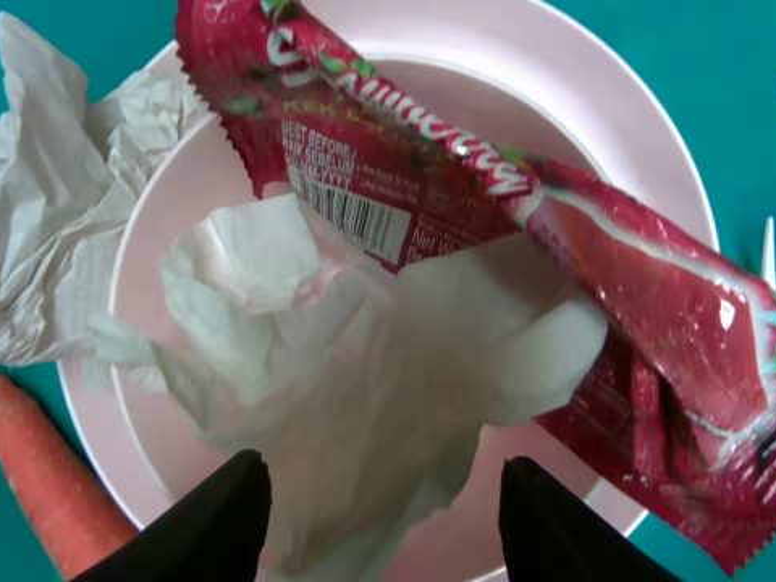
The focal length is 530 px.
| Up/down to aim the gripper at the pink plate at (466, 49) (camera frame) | up |
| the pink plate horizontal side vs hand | right |
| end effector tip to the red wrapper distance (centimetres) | 5.9 |
